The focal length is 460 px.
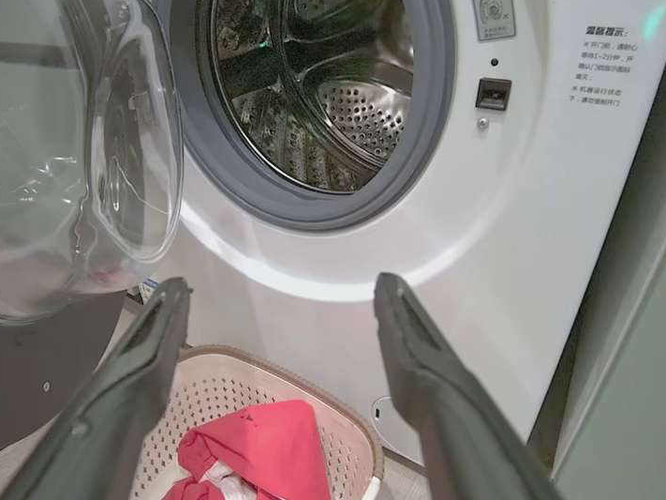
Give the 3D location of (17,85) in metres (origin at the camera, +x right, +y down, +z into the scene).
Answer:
(-0.181, -0.094, 0.236)

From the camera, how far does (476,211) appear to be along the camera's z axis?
406 millimetres

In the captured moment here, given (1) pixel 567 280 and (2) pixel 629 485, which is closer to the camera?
(1) pixel 567 280

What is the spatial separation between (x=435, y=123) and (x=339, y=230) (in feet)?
0.539

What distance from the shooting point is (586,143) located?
325 millimetres

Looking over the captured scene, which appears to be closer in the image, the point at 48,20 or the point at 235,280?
the point at 48,20

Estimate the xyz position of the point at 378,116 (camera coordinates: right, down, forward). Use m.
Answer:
(0.074, -0.215, 0.748)

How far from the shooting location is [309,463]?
0.506 m

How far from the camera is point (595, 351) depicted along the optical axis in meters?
0.426

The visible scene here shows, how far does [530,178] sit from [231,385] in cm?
44.0

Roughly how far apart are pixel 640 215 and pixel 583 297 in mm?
96

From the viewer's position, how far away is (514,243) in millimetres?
388

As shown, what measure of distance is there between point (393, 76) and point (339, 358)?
0.429 meters

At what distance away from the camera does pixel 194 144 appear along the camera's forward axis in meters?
0.528

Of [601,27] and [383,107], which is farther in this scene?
[383,107]

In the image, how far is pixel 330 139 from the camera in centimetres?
79.6

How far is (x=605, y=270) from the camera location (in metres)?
0.400
